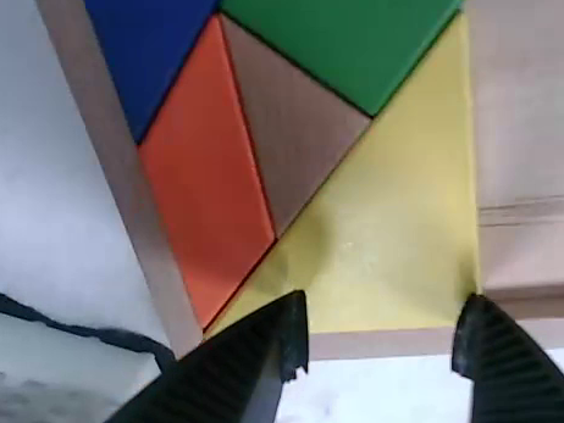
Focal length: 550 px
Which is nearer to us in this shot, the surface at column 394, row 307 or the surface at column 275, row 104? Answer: surface at column 275, row 104
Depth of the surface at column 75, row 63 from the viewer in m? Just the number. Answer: 0.117
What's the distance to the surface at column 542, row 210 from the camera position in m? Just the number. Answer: 0.115
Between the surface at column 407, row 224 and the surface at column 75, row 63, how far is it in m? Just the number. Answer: 0.077
